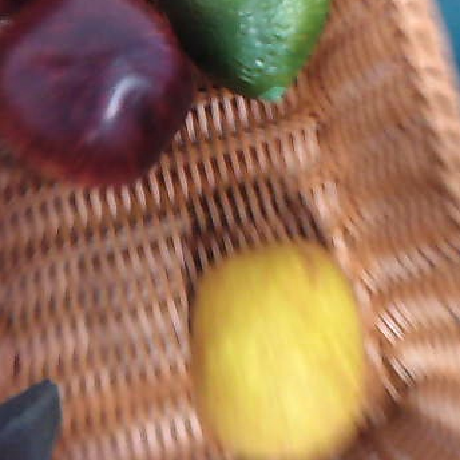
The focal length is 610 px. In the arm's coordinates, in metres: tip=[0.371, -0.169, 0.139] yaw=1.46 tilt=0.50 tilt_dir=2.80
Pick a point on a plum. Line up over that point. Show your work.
Plum: pixel (90, 79)
Going straight down, the gripper lands at: (268, 373)
Gap right in the picture ≈ -0.049 m
Gap up in the picture ≈ 0.081 m
Picture right, in the arm's axes = (cos(yaw), sin(yaw)) = (cos(1.46), sin(1.46)) = (0.111, 0.994)
Picture up, in the arm's axes = (-sin(yaw), cos(yaw)) = (-0.994, 0.111)
Move = gap right × picture right + gap up × picture up = -0.049 × (0.111, 0.994) + 0.081 × (-0.994, 0.111) = (-0.086, -0.040) m
Target = tip + move = (0.371, -0.169) + (-0.086, -0.040) = (0.285, -0.209) m
Distance to move = √((-0.086)² + (-0.040)²) = 0.095 m
Lined up before moving (within 0.02 m)? 0.095 ≥ 0.02, so no
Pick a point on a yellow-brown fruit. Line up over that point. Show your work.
Yellow-brown fruit: pixel (280, 357)
Going straight down, the gripper lands at: (268, 373)
Gap right in the picture ≈ 0.004 m
Gap up in the picture ≈ 0.004 m
Picture right, in the arm's axes = (cos(yaw), sin(yaw)) = (cos(1.46), sin(1.46)) = (0.111, 0.994)
Picture up, in the arm's axes = (-sin(yaw), cos(yaw)) = (-0.994, 0.111)
Move = gap right × picture right + gap up × picture up = 0.004 × (0.111, 0.994) + 0.004 × (-0.994, 0.111) = (-0.004, 0.004) m
Target = tip + move = (0.371, -0.169) + (-0.004, 0.004) = (0.367, -0.165) m
Distance to move = √((-0.004)² + 0.004²) = 0.006 m
Lined up before moving (within 0.02 m)? 0.006 < 0.02, so yes
